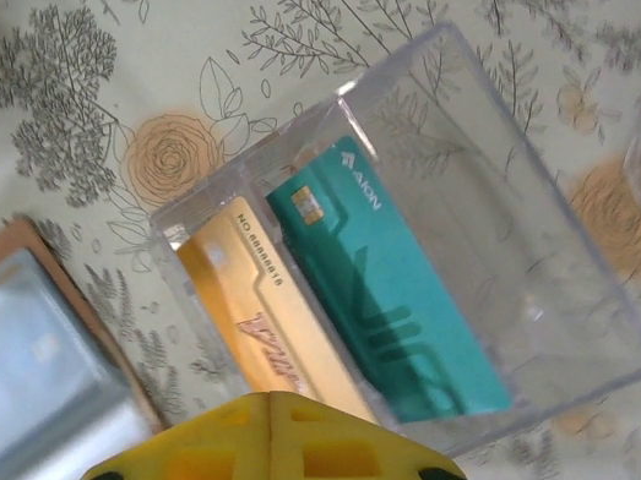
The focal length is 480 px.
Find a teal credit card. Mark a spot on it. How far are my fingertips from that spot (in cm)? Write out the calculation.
Where the fingertips would meet: pixel (269, 416), depth ≈ 9.3 cm
Teal credit card: pixel (378, 287), depth ≈ 14.1 cm
Forward = object depth − fingertip depth = 14.1 − 9.3 = 4.8 cm
Right of the fingertips ≈ 3.2 cm
Down from the fingertips ≈ -2.0 cm
Distance = √(forward² + right² + down²) = √(4.8² + 3.2² + (-2.0)²) = 6.1 cm
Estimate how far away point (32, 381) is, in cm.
18.2
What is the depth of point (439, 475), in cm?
6.1
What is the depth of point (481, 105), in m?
0.182
